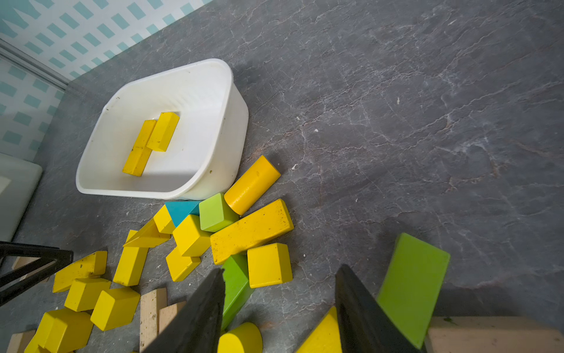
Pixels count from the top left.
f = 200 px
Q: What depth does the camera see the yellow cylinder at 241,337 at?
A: 161 millimeters
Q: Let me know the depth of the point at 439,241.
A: 155 millimeters
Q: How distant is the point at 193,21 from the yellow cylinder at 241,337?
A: 543 millimeters
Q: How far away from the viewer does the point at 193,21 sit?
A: 441 millimeters
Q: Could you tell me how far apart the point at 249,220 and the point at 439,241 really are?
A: 165 millimeters
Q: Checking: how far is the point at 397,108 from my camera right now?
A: 201 millimeters
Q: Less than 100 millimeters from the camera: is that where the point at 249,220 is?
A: no
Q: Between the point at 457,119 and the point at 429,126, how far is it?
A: 22 millimeters
